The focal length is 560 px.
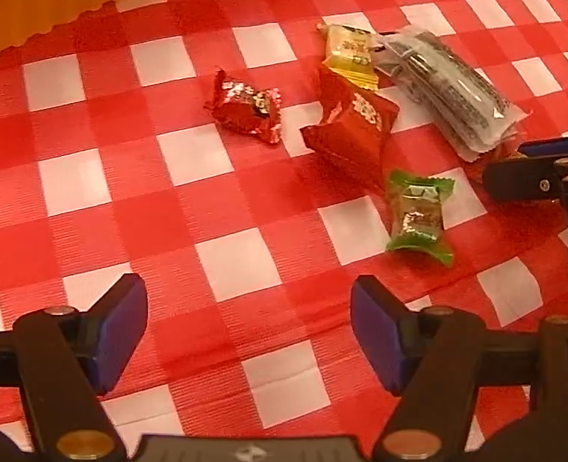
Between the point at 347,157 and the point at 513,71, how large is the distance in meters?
0.157

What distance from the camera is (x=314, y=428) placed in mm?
203

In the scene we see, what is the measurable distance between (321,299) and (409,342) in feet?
0.406

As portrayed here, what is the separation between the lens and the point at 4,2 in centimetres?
21.1

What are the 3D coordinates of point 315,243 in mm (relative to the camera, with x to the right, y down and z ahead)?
(13, 5, 237)

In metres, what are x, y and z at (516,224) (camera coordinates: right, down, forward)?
(0.114, -0.001, 0.259)

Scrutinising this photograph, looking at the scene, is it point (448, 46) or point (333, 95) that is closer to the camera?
point (333, 95)

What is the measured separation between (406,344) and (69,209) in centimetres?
16.9

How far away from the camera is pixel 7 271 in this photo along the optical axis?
0.674 ft

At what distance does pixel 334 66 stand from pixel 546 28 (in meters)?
0.183

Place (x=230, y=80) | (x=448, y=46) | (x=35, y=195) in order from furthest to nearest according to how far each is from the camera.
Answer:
(x=448, y=46)
(x=230, y=80)
(x=35, y=195)

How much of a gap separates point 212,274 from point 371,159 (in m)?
0.082

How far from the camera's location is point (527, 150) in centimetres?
24.5

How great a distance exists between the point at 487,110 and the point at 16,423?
25.1 centimetres

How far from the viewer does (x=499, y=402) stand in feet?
0.710

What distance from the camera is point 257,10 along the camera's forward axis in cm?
29.3

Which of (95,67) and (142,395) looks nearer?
(142,395)

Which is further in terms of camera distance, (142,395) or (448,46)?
(448,46)

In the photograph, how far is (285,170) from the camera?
25.1 cm

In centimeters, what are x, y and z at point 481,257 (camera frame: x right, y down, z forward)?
(9.1, 1.4, 24.7)

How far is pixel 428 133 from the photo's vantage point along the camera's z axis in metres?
0.278

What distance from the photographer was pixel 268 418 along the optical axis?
0.658 feet

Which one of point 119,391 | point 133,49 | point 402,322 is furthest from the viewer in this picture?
point 133,49
